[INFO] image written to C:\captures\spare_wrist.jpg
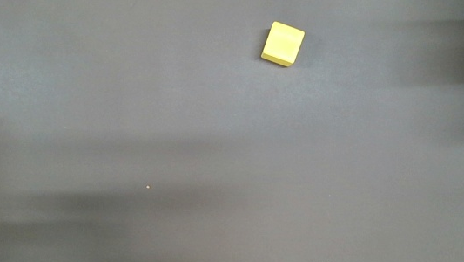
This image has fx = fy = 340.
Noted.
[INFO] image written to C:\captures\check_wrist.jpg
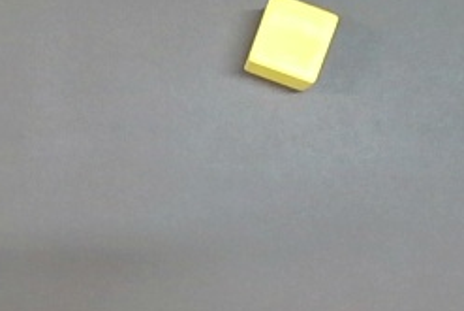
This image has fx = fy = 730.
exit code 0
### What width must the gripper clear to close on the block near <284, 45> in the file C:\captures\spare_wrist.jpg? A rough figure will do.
2 in

